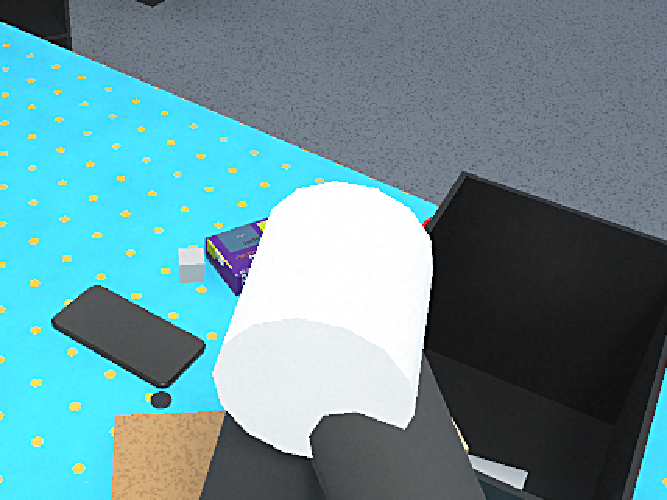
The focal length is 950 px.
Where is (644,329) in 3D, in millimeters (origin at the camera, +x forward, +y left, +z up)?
(843, -268, -68)

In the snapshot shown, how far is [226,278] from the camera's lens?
39.77 inches

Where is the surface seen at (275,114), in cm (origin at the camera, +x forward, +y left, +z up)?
(257.4, 15.9, 36.9)

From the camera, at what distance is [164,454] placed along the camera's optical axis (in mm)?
817

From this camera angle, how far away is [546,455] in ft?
2.91

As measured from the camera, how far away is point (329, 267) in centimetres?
34.7

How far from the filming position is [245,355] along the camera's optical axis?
1.125ft

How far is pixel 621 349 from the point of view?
867 millimetres

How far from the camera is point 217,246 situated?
3.340ft

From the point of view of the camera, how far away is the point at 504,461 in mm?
877

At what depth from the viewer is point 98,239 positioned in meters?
1.05

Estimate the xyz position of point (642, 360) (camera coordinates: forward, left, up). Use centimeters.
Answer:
(85.8, -27.1, -9.6)
